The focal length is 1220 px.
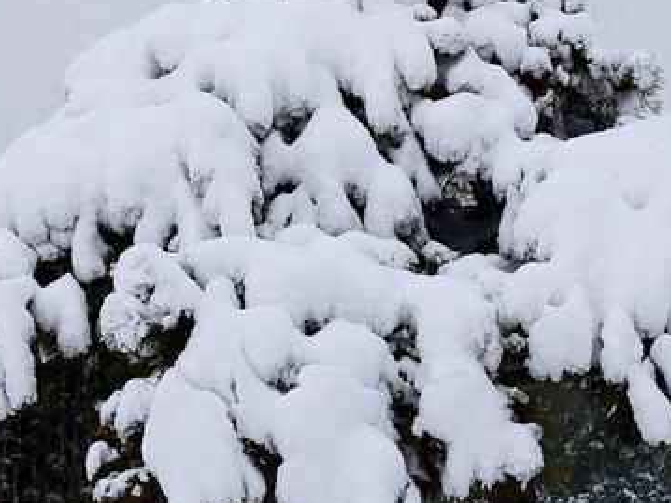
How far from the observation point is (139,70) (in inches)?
275

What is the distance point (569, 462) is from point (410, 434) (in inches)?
32.9

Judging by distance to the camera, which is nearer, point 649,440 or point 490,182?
point 649,440

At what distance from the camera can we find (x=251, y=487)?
16.0ft

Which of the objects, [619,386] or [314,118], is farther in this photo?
[314,118]

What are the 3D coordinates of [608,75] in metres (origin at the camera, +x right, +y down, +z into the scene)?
(1.62, -1.05, 7.18)

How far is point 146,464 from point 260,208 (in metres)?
1.60

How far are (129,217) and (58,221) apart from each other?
36cm

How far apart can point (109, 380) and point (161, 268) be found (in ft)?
10.3

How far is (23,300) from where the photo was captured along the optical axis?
586 centimetres

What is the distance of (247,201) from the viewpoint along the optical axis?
5.93 m

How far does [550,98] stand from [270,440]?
9.44ft

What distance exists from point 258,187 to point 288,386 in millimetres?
1313

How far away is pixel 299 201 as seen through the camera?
6.17m

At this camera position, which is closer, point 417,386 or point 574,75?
point 417,386

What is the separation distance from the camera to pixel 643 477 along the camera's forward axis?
54.7ft

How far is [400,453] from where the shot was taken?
4.99 m

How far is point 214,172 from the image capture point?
5926mm

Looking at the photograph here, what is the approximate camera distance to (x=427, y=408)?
5.06m

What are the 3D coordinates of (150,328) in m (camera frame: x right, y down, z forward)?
(-0.78, 0.33, 5.31)

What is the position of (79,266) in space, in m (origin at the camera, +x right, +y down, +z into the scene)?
(-1.22, 0.07, 6.01)
